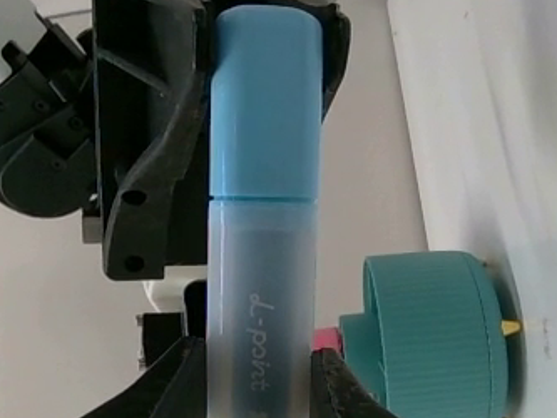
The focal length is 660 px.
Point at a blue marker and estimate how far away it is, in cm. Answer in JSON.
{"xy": [265, 129], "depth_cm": 13.5}
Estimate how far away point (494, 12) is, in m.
0.44
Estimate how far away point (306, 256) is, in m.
0.14
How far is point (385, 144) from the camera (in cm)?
81.8
